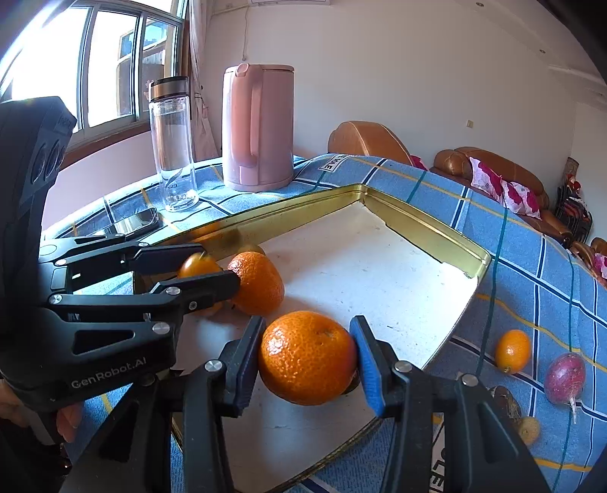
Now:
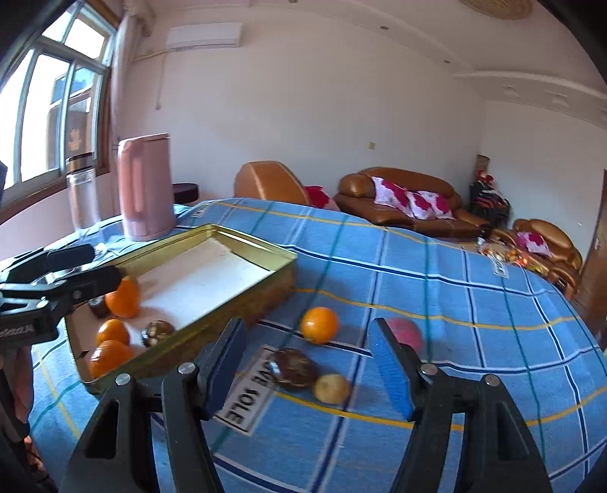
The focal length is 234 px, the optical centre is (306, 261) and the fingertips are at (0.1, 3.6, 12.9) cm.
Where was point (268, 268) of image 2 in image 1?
[442, 260]
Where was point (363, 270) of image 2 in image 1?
[526, 281]
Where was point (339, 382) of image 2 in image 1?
[537, 427]
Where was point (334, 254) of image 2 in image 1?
[500, 254]
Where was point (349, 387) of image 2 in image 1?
[538, 431]
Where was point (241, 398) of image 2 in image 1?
[442, 453]
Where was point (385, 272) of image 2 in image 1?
[543, 287]
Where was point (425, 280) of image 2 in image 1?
[570, 304]
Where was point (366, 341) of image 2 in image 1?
[536, 371]
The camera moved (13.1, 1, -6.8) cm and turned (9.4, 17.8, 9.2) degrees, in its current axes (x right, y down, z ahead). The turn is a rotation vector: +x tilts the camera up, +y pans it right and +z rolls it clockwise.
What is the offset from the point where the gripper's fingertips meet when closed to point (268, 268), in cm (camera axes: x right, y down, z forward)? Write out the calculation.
Same point in image 1: (442, 260)
Lens distortion: too large to triangulate
Depth ≈ 33.9 cm
Right of the camera = (x - centre x) · depth / focal length = (268 - 306) · 33.9 / 234 = -5.5 cm
Down from the camera = (y - centre y) · depth / focal length = (268 - 261) · 33.9 / 234 = 1.0 cm
From the fingertips = (right, down, depth) - fingertips = (-5.5, 1.0, 33.9) - (0.1, 3.6, 12.9) = (-5.6, -2.6, 21.0) cm
Between the fingers? no
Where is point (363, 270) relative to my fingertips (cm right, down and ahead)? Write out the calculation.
Same point in image 1: (526, 281)
Lens distortion: too large to triangulate
Depth ≈ 34.2 cm
Right of the camera ≈ 8.6 cm
Down from the camera ≈ 1.5 cm
From the fingertips = (right, down, depth) - fingertips = (8.6, 1.5, 34.2) - (0.1, 3.6, 12.9) = (8.5, -2.1, 21.3) cm
Between the fingers? no
